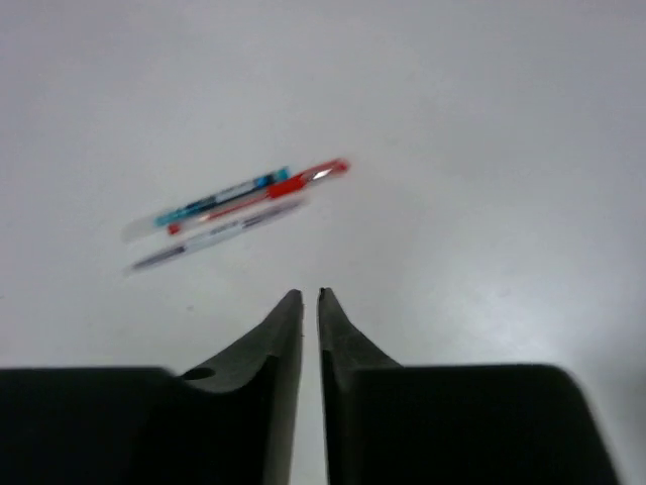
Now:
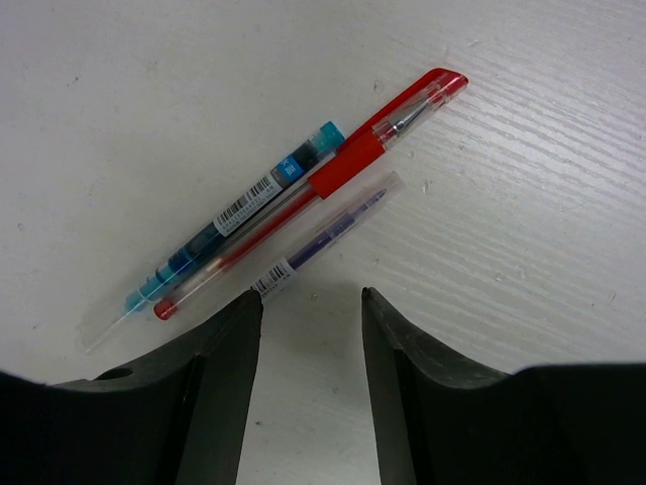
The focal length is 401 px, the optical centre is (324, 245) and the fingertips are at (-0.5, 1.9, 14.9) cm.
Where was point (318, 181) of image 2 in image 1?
[271, 191]
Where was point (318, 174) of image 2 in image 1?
[272, 188]
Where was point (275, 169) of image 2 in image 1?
[255, 179]
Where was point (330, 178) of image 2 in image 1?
[277, 191]
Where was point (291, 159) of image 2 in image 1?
[263, 177]
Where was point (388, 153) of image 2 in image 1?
[307, 188]
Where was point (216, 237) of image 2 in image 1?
[213, 202]
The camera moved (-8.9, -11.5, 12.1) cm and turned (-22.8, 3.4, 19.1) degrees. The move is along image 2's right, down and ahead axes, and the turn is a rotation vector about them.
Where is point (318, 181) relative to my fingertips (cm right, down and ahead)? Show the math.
In image 1: (271, 191)
Lens distortion: small
Without the rotation = (271, 191) rotated by (22.8, -3.4, -19.1) degrees = (191, 40)
Parallax in y = 40 − 181 = -141 px
Pixels from centre = 40 − 245 = -205 px
Depth = (focal length × move down − pixels from centre × move ahead) / parallax = (401 × (-11.5) − (-205) × 12.1) / (-141) = (-4611.5 − (-2480.5)) / (-141) = -2131 / (-141) = 15.1 cm
Right of the camera = (x − centre x) × depth / focal length = (318 − 324) × 15.1 / 401 = -0.2 cm
Down from the camera = (y − centre y) × depth / focal length = (181 − 245) × 15.1 / 401 = -2.4 cm
From the fingertips = (right, down, depth) − fingertips = (-0.2, -2.4, 15.1) − (-0.5, 1.9, 14.9) = (0.3, -4.3, 0.2) cm
Between the fingers? no
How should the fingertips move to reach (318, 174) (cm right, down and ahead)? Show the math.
In image 1: (272, 188)
Lens distortion: small
Without the rotation = (272, 188) rotated by (22.8, -3.4, -19.1) degrees = (191, 36)
Parallax in y = 36 − 174 = -138 px
Pixels from centre = 36 − 245 = -209 px
Depth = (focal length × move down − pixels from centre × move ahead) / parallax = (401 × (-11.5) − (-209) × 12.1) / (-138) = (-4611.5 − (-2528.9)) / (-138) = -2082.6 / (-138) = 15.1 cm
Right of the camera = (x − centre x) × depth / focal length = (318 − 324) × 15.1 / 401 = -0.2 cm
Down from the camera = (y − centre y) × depth / focal length = (174 − 245) × 15.1 / 401 = -2.7 cm
From the fingertips = (right, down, depth) − fingertips = (-0.2, -2.7, 15.1) − (-0.5, 1.9, 14.9) = (0.3, -4.6, 0.2) cm
Between the fingers? no
